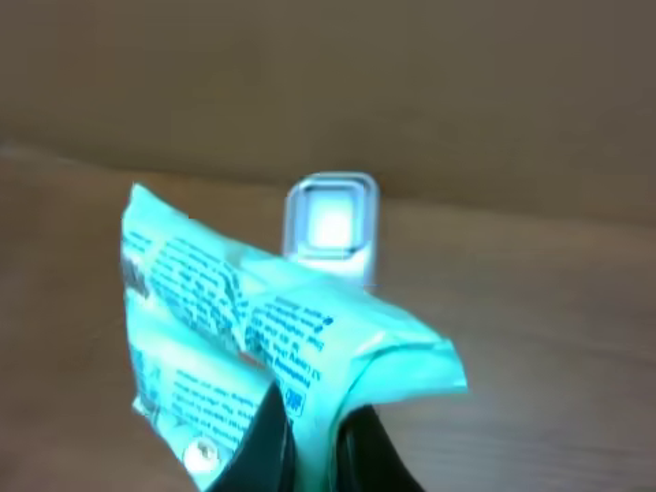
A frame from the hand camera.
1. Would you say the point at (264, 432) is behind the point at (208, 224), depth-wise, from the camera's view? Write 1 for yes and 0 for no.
0
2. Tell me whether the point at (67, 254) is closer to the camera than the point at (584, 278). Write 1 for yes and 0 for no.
0
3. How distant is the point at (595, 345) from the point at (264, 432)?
48.0 cm
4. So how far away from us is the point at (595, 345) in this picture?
45.3 cm
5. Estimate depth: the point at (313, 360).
7.8 cm
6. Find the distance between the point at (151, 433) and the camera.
46.5 cm
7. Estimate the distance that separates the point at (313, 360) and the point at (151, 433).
46.6 cm
